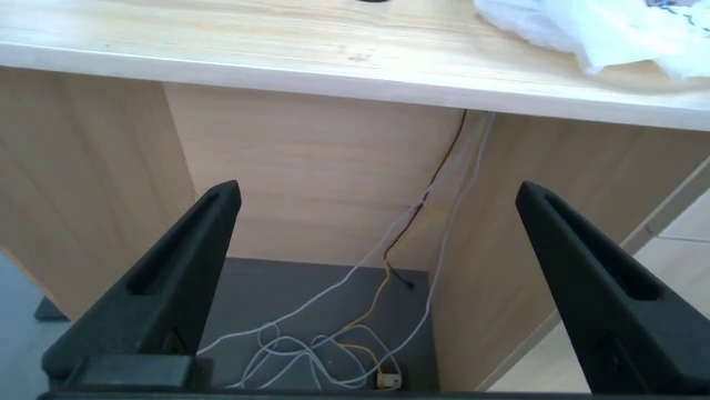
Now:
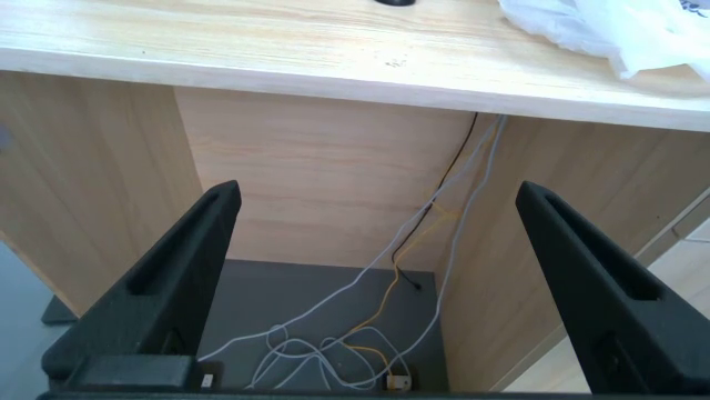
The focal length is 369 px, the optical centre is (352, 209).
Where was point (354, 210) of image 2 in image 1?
[345, 208]
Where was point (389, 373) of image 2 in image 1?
[379, 371]
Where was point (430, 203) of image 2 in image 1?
[421, 202]
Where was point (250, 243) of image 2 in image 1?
[241, 241]
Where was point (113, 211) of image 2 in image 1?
[99, 207]
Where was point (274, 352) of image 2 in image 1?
[265, 350]
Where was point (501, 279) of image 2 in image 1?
[489, 277]
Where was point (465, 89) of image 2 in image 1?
[431, 84]
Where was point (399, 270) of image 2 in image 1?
[391, 269]
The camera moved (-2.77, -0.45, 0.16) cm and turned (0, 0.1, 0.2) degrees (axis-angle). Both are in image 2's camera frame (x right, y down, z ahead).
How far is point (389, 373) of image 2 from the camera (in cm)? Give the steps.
In image 1: (379, 371)
Lens distortion: small
With the camera's turn undone = (379, 371) rotated by (0, -0.1, -0.2) degrees = (379, 371)
Disparity in x = 379 − 389 = -10 px
Pixels from centre = 379 − 352 = 27 px
Depth = (focal length × move right − pixels from centre × move ahead) / disparity = (369 × (-2.77) − 27 × 0.16) / (-10) = (-1022.13 − 4.32) / (-10) = -1026.45 / (-10) = 102.6 cm
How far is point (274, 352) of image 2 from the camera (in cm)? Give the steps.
In image 1: (265, 350)
Lens distortion: small
With the camera's turn undone = (265, 350) rotated by (0, -0.1, -0.2) degrees = (265, 350)
Disparity in x = 265 − 274 = -9 px, too small to triangulate
Depth by eye ≈ 104.5 cm
